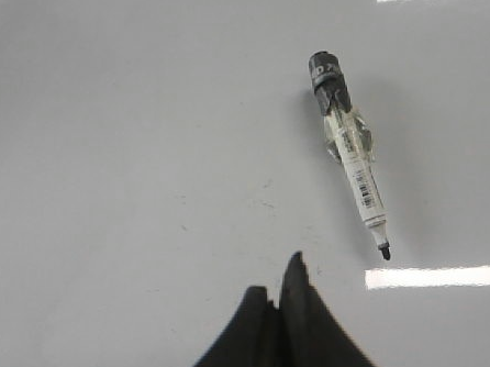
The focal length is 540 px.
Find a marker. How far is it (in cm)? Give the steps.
Pixel: (351, 156)
Endpoints: (326, 52), (376, 246)
Apparent size = √((376 - 326)² + (246 - 52)²) = 200 px
Actual size ≈ 12.6 cm
Depth = focal length × actual size / apparent size = 540 × 12.6 / 200 = 34.0 cm
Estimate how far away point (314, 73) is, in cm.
33.9
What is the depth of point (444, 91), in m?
0.358
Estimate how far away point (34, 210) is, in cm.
36.5
